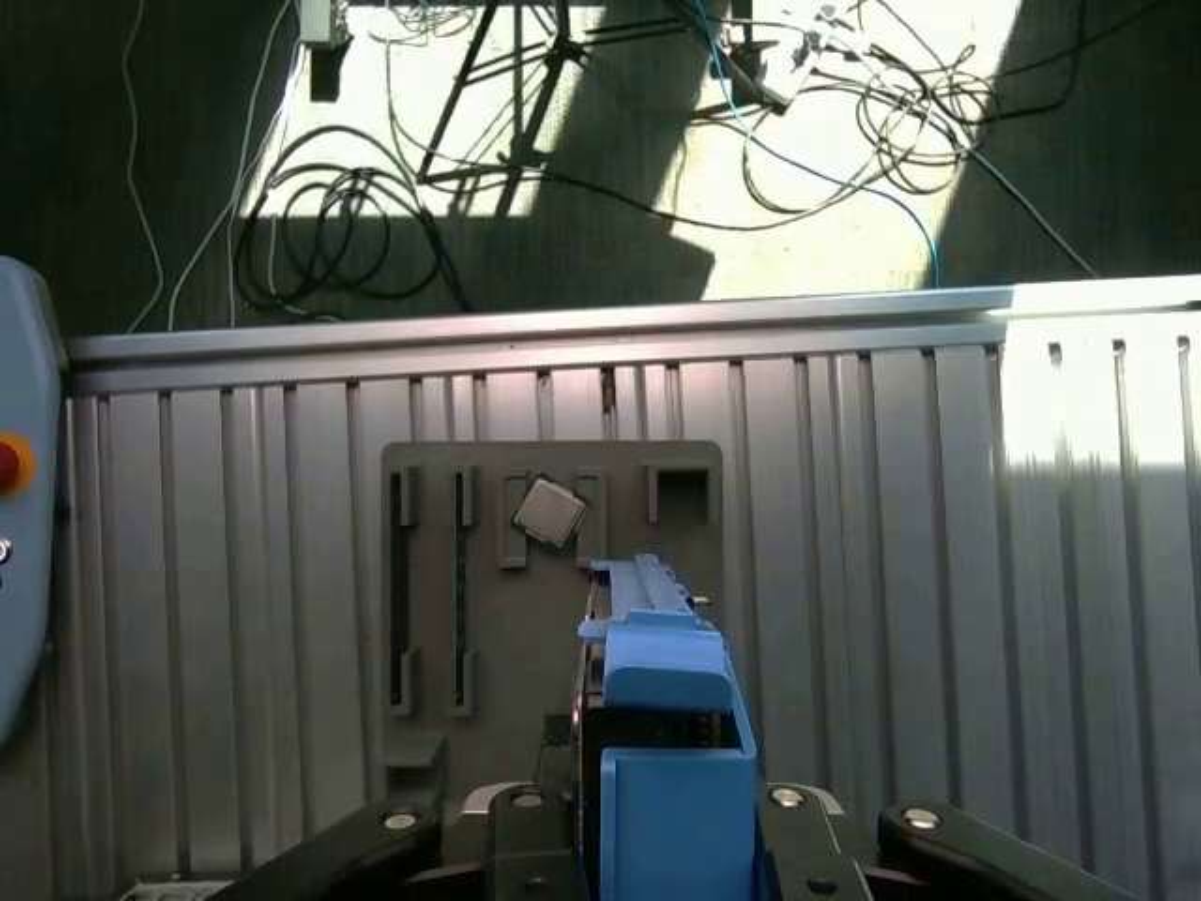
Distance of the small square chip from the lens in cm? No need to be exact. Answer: 44 centimetres.
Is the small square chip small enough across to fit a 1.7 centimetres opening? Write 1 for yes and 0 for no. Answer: 0
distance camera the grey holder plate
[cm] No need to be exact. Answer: 45 centimetres.
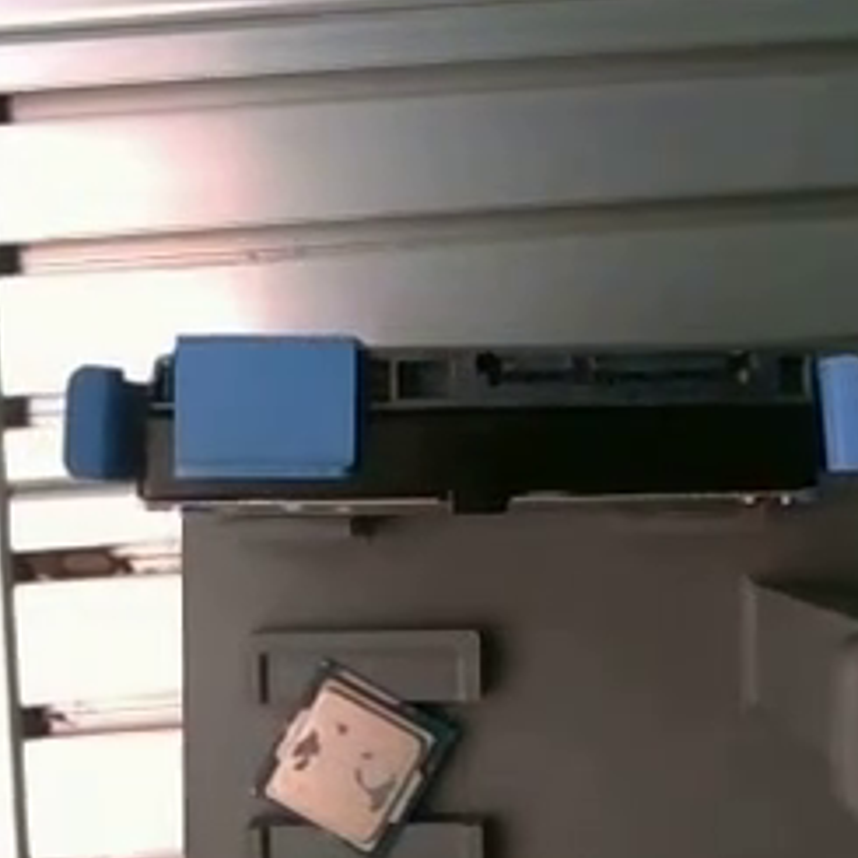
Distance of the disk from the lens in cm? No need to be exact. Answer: 20 centimetres.
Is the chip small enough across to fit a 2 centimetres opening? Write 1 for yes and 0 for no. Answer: 0
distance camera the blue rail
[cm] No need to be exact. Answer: 20 centimetres.
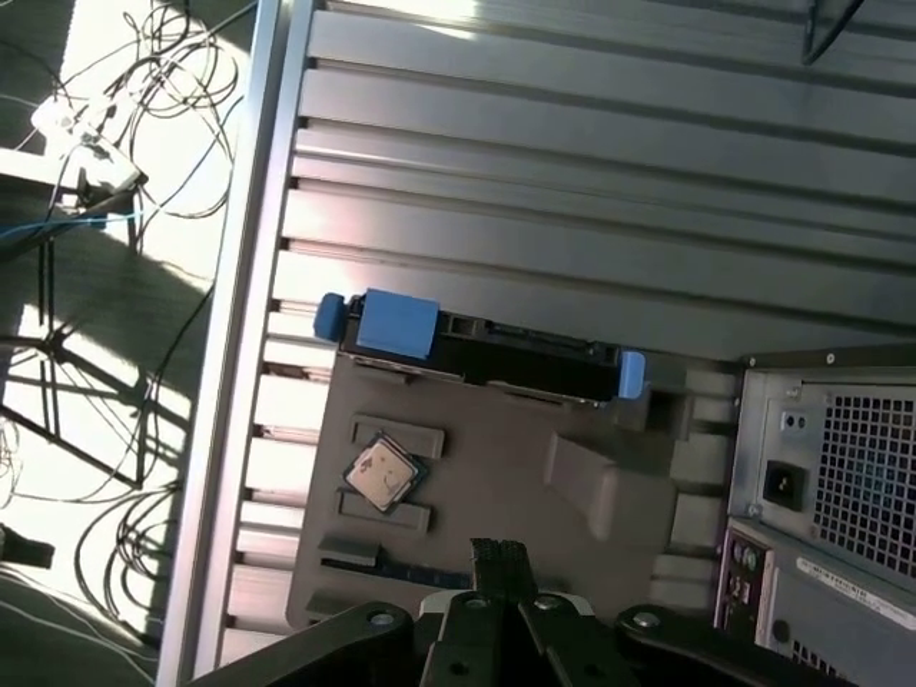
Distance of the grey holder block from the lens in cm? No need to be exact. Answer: 22 centimetres.
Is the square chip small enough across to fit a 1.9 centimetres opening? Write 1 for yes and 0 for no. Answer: 0
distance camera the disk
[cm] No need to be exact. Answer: 20 centimetres.
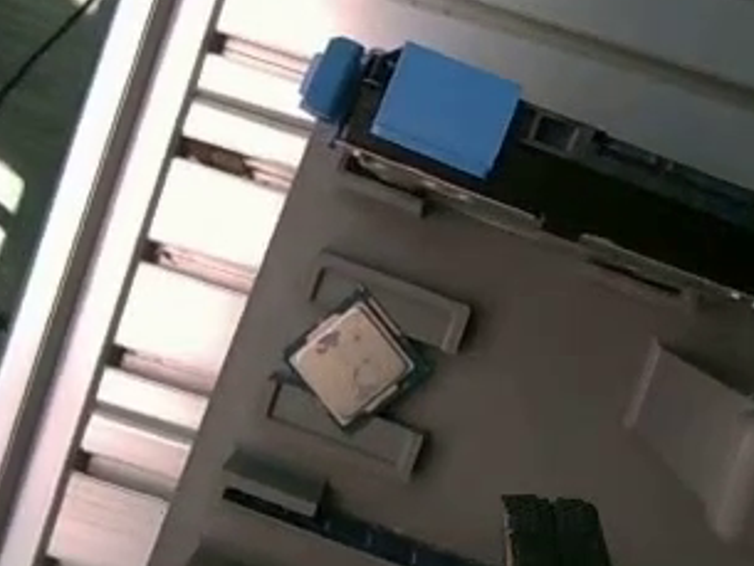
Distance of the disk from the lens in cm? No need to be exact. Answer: 21 centimetres.
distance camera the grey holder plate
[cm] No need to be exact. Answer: 35 centimetres.
